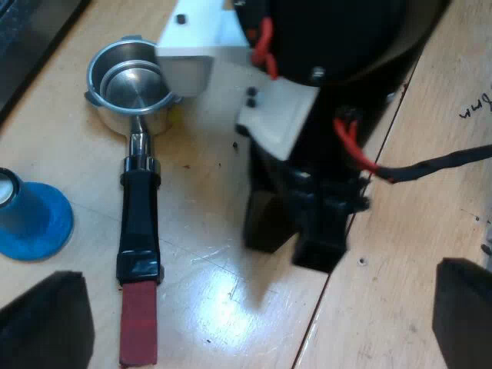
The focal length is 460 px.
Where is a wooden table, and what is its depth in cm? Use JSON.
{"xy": [207, 307], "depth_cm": 30.2}
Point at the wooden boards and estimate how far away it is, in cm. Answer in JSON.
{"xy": [360, 246], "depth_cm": 33.0}
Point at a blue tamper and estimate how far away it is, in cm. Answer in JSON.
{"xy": [31, 219], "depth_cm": 26.6}
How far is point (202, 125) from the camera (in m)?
0.344
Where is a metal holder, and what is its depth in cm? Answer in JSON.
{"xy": [132, 84], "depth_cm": 32.5}
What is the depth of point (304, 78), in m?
0.163
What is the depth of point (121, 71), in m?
0.324
